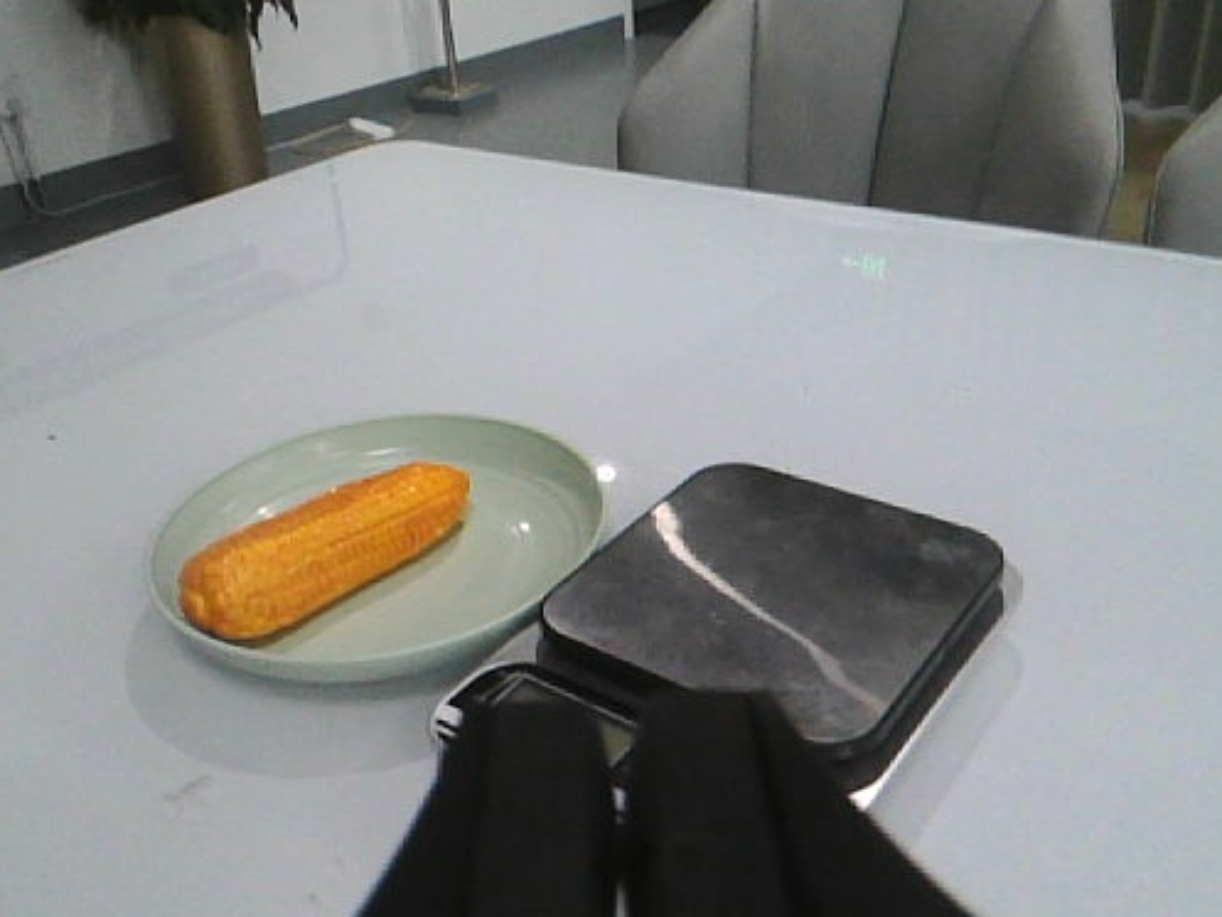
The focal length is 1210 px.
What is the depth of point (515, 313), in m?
0.800
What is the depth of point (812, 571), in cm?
45.7
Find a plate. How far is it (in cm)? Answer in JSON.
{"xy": [436, 613], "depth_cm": 50.0}
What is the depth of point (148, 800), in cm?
43.0
